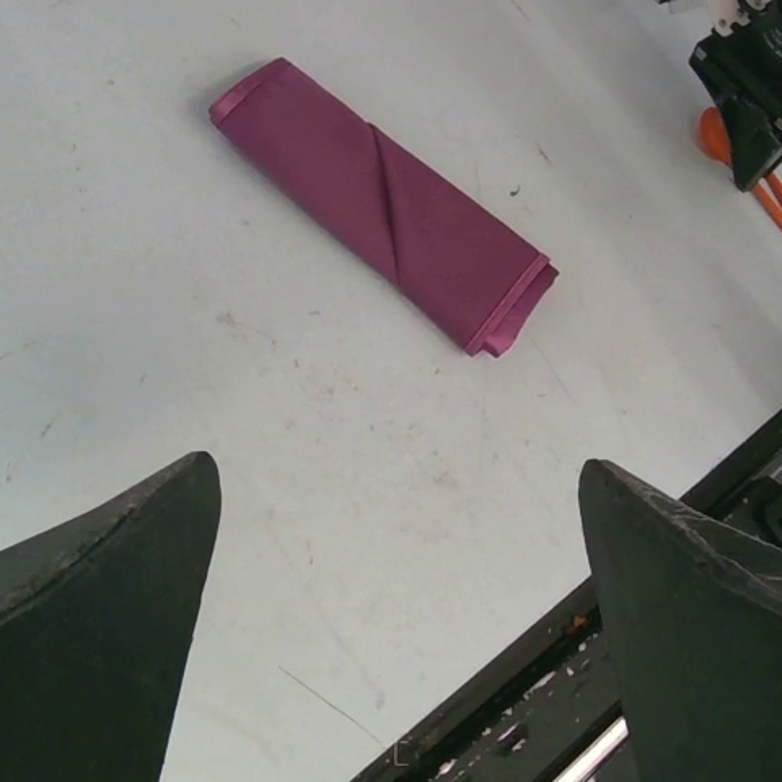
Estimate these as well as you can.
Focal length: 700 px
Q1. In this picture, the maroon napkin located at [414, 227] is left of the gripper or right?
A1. right

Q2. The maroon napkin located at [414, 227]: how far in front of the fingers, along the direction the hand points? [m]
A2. 0.309 metres

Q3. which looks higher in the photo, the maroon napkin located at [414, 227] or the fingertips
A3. the maroon napkin located at [414, 227]

